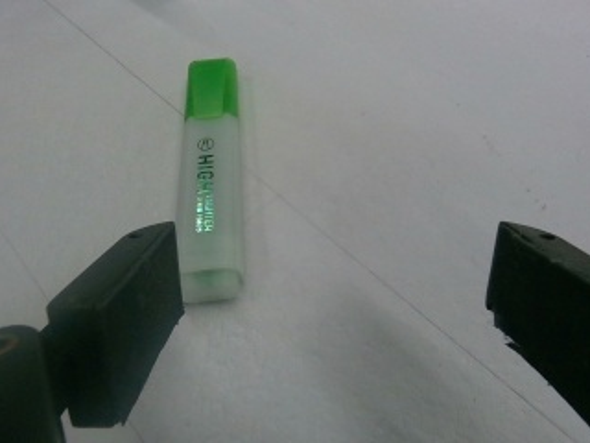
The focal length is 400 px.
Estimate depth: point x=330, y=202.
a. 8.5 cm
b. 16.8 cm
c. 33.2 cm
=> b
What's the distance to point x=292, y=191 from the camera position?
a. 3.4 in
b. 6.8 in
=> b
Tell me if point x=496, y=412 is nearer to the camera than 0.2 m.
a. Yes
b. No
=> a
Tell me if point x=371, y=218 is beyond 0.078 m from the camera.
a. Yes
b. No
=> a
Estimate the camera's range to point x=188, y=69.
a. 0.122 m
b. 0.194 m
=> b
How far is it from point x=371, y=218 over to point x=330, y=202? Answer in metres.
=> 0.018 m
